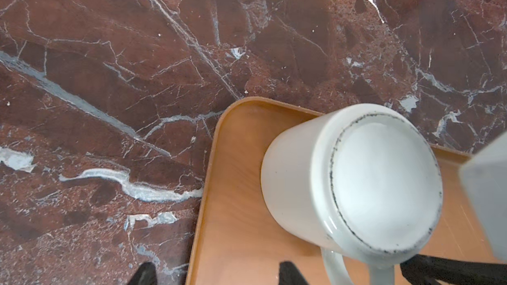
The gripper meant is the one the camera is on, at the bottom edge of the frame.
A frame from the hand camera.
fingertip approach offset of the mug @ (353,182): 5.4 cm
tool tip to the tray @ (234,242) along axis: 8.5 cm
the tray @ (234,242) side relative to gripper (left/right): Right
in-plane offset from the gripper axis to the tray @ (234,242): 1.4 cm to the right, 8.1 cm down
